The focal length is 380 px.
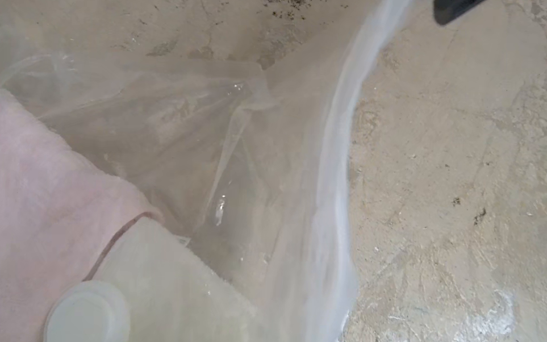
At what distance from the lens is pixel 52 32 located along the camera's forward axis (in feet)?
1.395

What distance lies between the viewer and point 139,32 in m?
0.421

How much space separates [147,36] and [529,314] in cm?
42.0

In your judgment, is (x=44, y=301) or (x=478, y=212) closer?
(x=44, y=301)

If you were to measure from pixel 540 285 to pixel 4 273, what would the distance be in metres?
0.383

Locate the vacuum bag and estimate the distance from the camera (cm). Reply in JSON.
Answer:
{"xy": [110, 74], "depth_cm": 39.0}

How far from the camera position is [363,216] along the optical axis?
305mm

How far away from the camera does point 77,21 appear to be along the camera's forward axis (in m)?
0.433

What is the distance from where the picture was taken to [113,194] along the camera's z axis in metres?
0.280

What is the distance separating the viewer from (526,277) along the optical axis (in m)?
0.274

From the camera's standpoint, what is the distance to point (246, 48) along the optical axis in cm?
40.6

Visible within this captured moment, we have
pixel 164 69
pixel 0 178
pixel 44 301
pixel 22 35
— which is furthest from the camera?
pixel 22 35

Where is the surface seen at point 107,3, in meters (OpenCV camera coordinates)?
(-0.178, -0.166, 0.446)

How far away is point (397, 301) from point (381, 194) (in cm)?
8.5

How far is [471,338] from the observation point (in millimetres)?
253

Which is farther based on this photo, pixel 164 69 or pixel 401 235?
pixel 164 69

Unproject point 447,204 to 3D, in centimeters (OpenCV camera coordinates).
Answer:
(14.5, 2.7, 30.8)

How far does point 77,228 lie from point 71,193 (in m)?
0.027
